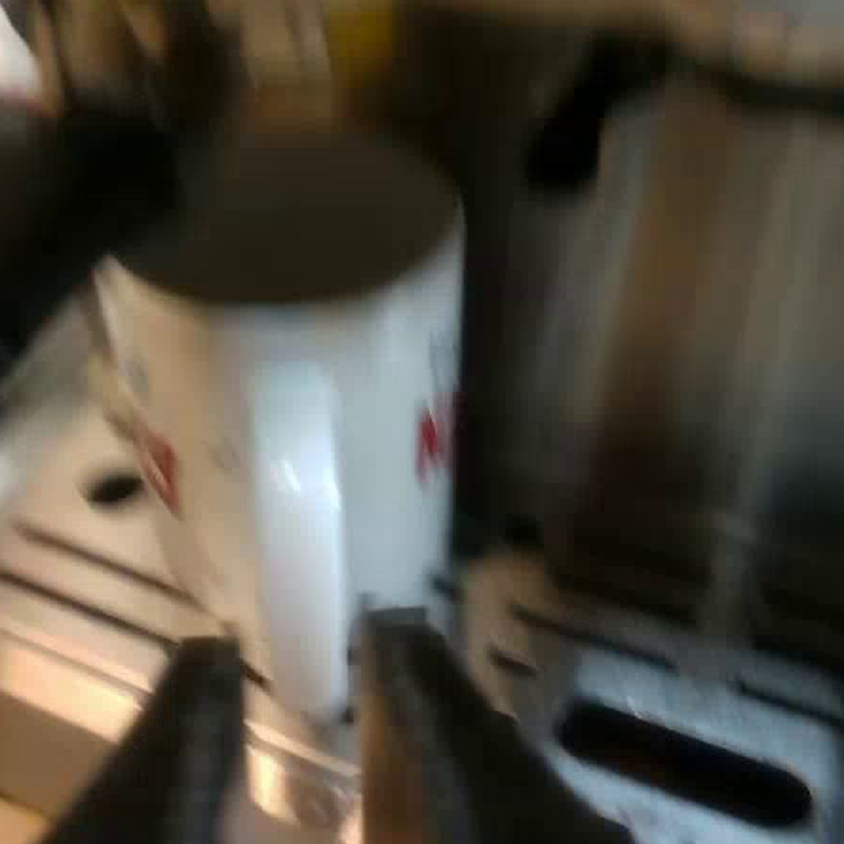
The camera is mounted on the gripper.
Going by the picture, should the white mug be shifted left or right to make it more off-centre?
left
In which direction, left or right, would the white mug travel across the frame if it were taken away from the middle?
left
